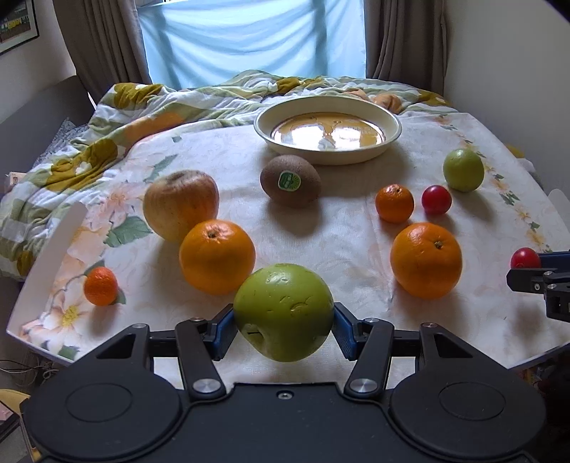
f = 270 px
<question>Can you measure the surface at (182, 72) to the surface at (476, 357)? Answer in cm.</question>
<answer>~178.3 cm.</answer>
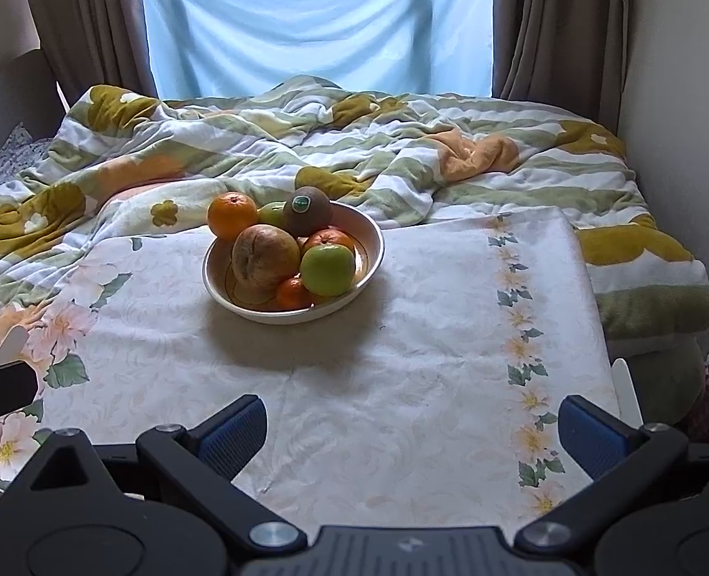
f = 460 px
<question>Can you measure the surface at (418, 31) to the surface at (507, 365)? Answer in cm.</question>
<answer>~143.8 cm.</answer>
